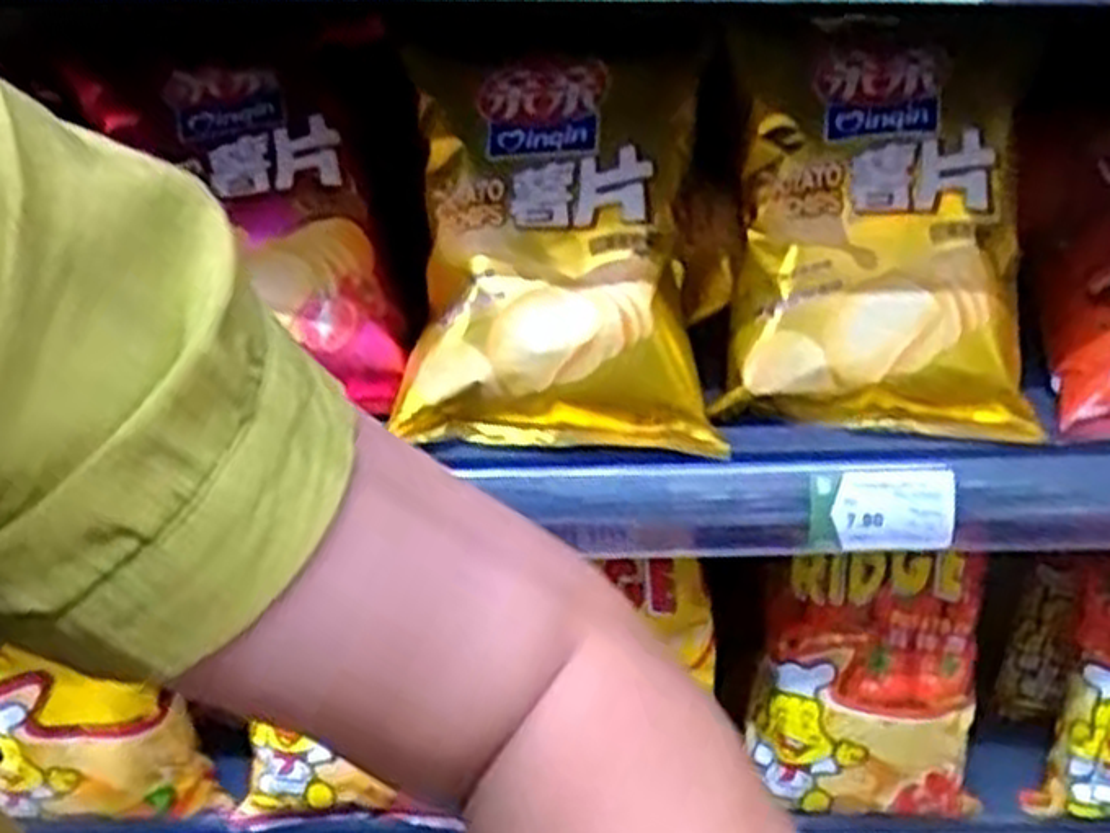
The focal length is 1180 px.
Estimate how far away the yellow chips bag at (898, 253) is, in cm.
59.0
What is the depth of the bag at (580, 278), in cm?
58.4
